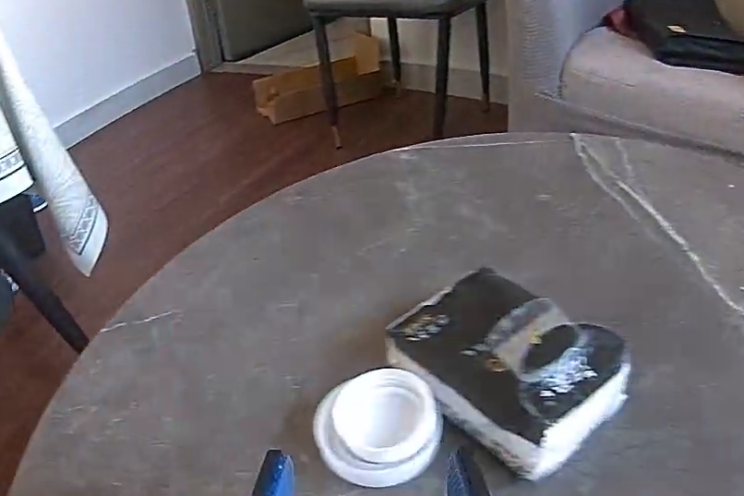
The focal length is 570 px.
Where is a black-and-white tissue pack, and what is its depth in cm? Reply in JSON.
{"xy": [510, 381], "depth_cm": 17.2}
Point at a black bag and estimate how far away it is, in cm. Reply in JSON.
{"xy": [694, 30], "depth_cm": 92.0}
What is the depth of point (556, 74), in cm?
93.1
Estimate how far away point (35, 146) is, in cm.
56.8
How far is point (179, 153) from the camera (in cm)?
162.6
